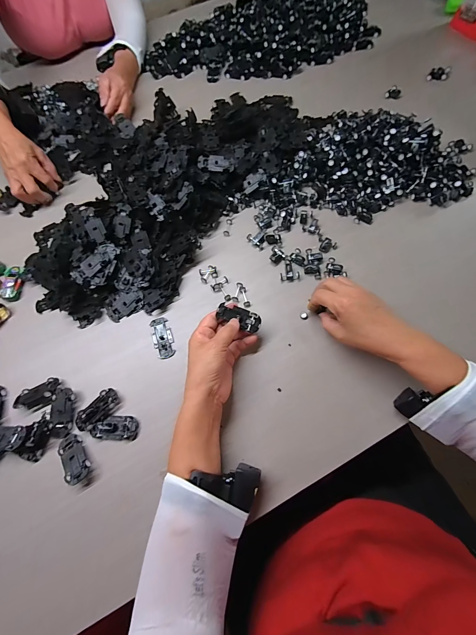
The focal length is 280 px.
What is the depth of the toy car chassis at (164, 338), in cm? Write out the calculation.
Endpoints: (157, 318), (168, 358)
Physical size ≈ 6.5 cm
Size in the image = √((168 - 157)² + (358 - 318)²) = 41 px
Depth = focal length × physical size / size in the image = 280 × 6.5 / 41 = 44.4 cm
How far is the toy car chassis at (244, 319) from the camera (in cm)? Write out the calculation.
Endpoints: (216, 310), (260, 326)
Physical size ≈ 6.7 cm
Size in the image = √((260 - 216)² + (326 - 310)²) = 47 px
Depth = focal length × physical size / size in the image = 280 × 6.7 / 47 = 39.9 cm
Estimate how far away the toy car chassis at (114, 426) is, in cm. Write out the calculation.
Endpoints: (89, 430), (139, 431)
Physical size ≈ 6.9 cm
Size in the image = √((139 - 89)² + (431 - 430)²) = 50 px
Depth = focal length × physical size / size in the image = 280 × 6.9 / 50 = 38.6 cm
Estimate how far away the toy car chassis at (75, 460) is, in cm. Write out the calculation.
Endpoints: (70, 433), (82, 485)
Physical size ≈ 7.1 cm
Size in the image = √((82 - 70)² + (485 - 433)²) = 53 px
Depth = focal length × physical size / size in the image = 280 × 7.1 / 53 = 37.5 cm
